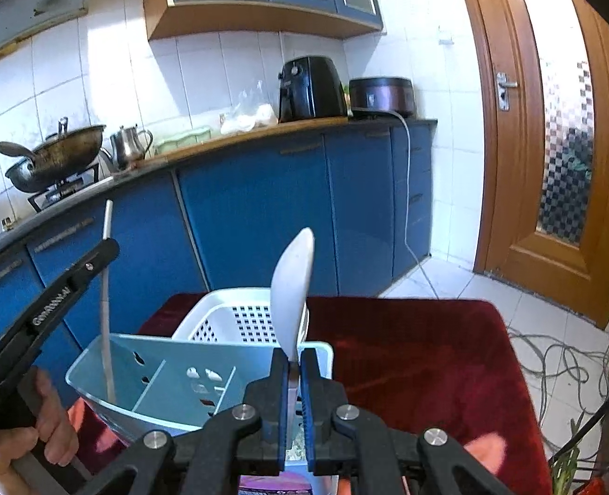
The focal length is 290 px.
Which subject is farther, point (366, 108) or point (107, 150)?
point (366, 108)

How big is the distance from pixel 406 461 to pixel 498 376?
28.6 centimetres

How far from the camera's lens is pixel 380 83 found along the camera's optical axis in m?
1.122

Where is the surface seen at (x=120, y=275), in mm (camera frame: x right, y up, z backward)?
(-419, -53, -555)

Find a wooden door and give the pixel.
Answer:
[562, 138]

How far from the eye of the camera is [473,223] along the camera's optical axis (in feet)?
4.317

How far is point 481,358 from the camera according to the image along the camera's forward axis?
10.92 inches

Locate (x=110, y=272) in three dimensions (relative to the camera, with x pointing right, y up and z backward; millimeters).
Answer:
(-434, -44, -536)

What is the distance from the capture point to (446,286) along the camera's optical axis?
1.322 metres

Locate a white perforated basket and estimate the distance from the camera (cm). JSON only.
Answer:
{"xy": [240, 316], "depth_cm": 32.7}

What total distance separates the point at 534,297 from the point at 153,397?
1601 millimetres

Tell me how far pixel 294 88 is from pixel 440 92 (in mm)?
735

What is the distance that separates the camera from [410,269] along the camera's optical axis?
4.823 feet

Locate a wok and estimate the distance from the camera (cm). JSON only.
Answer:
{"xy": [67, 147], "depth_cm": 49.6}

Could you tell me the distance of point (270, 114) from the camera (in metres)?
0.950

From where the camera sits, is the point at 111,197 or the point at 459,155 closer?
the point at 111,197

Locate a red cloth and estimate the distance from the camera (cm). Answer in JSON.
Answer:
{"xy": [422, 367], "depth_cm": 28.5}

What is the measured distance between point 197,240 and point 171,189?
0.145 m

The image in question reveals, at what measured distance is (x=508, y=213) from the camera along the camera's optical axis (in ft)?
3.704

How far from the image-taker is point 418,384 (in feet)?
0.868

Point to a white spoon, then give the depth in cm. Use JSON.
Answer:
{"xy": [291, 287], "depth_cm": 9.8}

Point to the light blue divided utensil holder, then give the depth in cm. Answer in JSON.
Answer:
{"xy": [160, 386], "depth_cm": 17.6}

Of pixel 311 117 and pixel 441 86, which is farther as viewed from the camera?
pixel 441 86
